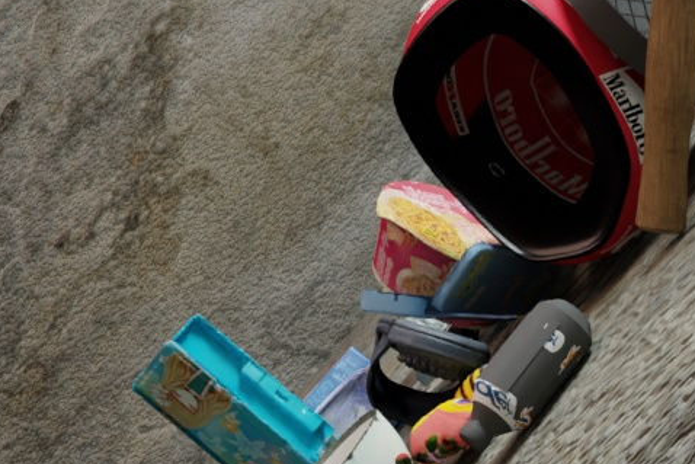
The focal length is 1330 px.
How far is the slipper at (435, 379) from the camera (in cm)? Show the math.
Edge pixels: (371, 360), (488, 360)
Physical span across the line of sight ≈ 9.6 cm
Span in pixels = 488 − 371 = 117 px
Depth = focal length × physical span ÷ span in pixels = 1330 × 9.6 ÷ 117 = 109.1 cm
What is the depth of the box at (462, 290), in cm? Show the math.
Edge pixels: (362, 292), (549, 291)
Physical span across the line of sight ≈ 15.3 cm
Span in pixels = √((549 − 362)² + (292 − 291)²) = 187 px
Depth = focal length × physical span ÷ span in pixels = 1330 × 15.3 ÷ 187 = 108.8 cm
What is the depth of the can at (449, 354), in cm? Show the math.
Edge pixels: (411, 327), (487, 357)
Physical span across the line of sight ≈ 8.1 cm
Span in pixels = √((487 − 411)² + (357 − 327)²) = 82 px
Depth = focal length × physical span ÷ span in pixels = 1330 × 8.1 ÷ 82 = 131.4 cm
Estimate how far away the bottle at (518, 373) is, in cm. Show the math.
Edge pixels: (579, 309), (467, 443)
Physical span across the line of sight ≈ 11.3 cm
Span in pixels = √((579 − 467)² + (443 − 309)²) = 175 px
Depth = focal length × physical span ÷ span in pixels = 1330 × 11.3 ÷ 175 = 85.9 cm
